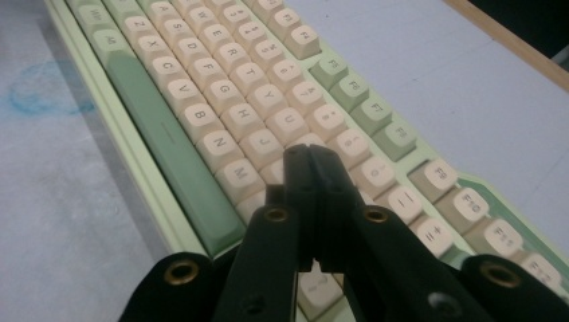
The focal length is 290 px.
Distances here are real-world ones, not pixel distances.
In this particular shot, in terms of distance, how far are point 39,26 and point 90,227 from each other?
0.151m

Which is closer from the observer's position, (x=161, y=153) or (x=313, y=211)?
(x=313, y=211)

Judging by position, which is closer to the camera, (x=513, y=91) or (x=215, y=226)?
(x=215, y=226)

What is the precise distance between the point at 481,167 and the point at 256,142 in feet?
0.555

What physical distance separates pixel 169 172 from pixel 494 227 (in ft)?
0.490

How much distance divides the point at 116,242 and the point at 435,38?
32.2 cm

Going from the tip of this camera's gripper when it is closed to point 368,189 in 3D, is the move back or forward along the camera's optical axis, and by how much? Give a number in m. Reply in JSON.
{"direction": "forward", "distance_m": 0.026}

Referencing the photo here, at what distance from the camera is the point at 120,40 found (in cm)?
16.0

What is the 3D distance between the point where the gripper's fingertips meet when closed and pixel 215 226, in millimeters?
42

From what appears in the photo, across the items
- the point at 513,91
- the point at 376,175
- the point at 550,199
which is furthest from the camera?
the point at 513,91

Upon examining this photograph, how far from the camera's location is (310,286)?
0.111m

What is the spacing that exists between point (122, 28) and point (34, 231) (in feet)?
0.386

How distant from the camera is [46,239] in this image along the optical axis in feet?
0.417

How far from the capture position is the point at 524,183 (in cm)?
21.0

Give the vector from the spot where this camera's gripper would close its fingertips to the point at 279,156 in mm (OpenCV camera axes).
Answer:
(-11, -9, 29)

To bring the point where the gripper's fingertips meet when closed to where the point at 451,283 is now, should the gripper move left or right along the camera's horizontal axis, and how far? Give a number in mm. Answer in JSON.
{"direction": "right", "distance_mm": 21}

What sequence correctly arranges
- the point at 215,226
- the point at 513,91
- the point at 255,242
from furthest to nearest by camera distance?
the point at 513,91
the point at 215,226
the point at 255,242

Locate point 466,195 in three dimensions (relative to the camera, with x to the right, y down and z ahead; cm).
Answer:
(8.8, 1.7, 14.0)

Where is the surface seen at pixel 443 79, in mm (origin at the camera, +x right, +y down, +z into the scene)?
(141, -72, 256)

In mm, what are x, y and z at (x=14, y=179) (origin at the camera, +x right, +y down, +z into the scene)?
(-128, 9, 138)

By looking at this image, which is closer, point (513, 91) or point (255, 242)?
point (255, 242)

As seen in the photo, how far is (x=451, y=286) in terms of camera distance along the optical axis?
51 millimetres

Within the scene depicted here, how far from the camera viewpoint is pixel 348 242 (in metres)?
0.075

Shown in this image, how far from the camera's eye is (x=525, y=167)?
0.716 feet

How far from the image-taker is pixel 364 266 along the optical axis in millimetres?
65

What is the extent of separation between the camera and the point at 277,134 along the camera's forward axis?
15.0 centimetres

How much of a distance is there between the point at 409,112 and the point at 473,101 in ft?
0.231
